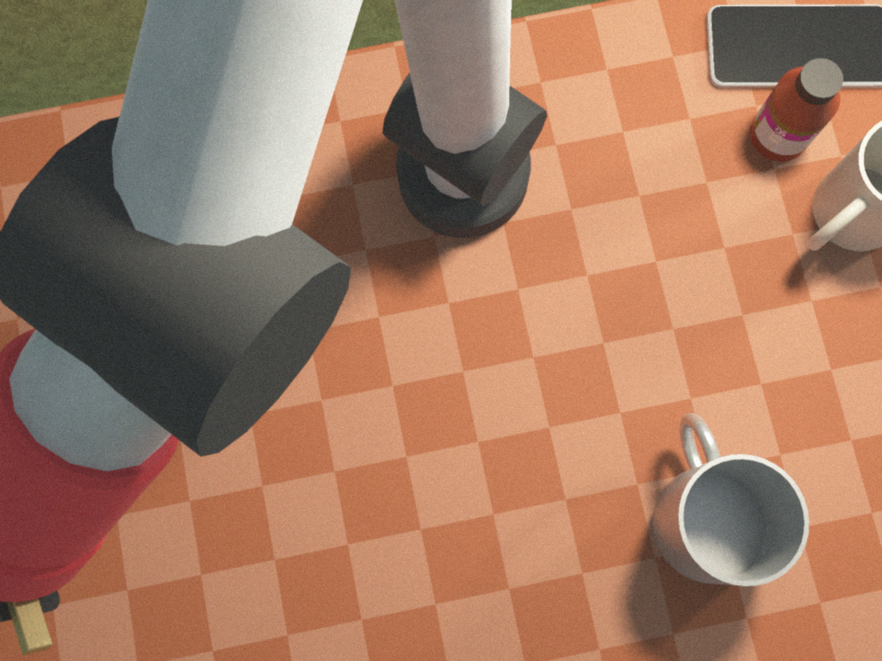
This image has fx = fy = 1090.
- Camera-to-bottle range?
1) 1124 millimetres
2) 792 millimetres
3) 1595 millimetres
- 2
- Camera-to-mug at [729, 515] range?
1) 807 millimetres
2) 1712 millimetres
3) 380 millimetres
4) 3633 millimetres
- 1
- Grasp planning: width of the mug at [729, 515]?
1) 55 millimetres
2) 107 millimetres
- 2
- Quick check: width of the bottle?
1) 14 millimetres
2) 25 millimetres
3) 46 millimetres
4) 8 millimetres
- 3
